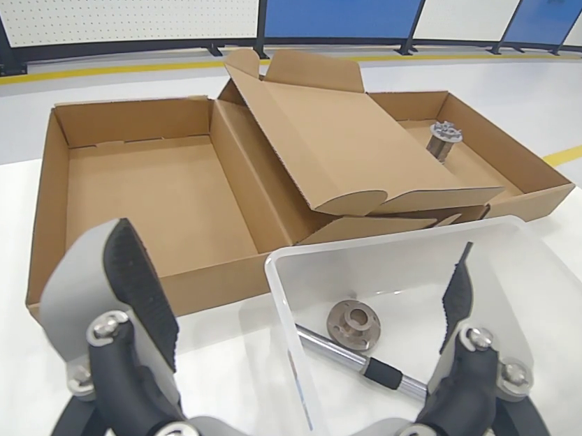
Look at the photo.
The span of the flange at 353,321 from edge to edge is 2 in.
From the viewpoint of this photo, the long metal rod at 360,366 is 13 in away.
